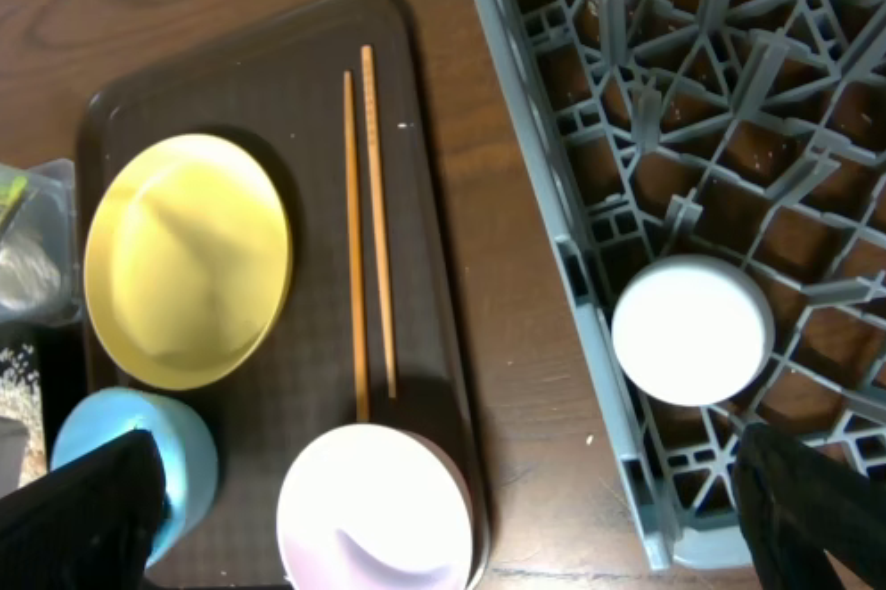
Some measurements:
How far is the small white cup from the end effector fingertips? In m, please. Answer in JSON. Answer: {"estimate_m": 0.164}
